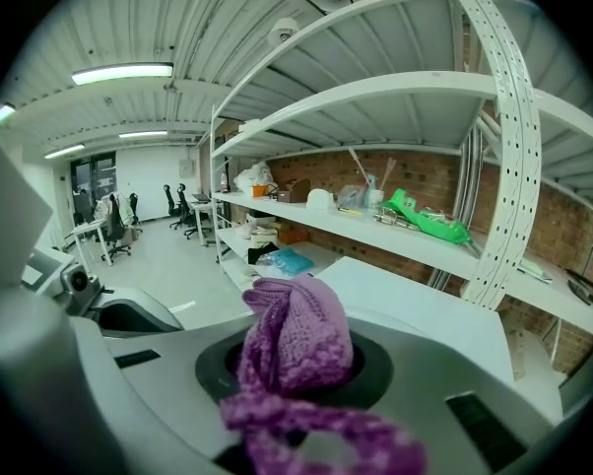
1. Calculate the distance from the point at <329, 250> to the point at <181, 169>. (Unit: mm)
5712 mm.
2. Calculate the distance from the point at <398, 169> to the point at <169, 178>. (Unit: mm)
6046 mm.
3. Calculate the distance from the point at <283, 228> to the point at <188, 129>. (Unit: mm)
4244 mm.
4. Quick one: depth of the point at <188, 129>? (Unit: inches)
116.7 in.
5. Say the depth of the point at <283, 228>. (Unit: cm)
144.8 cm.
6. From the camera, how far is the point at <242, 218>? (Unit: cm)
246.9 cm.
